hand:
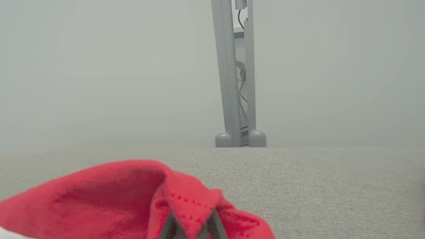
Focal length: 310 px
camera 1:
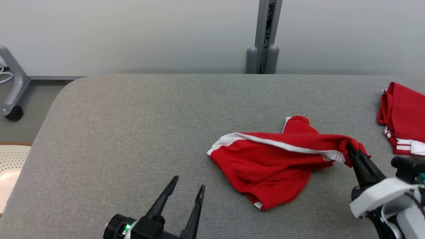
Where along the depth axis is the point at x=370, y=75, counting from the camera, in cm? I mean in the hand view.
63.4 cm
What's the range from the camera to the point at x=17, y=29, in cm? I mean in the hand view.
73.5 cm
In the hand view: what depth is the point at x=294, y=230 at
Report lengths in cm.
25.0 cm
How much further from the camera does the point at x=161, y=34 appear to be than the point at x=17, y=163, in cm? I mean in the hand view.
23.7 cm
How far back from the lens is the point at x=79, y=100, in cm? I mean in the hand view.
78.2 cm
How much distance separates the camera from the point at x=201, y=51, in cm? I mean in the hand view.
67.8 cm
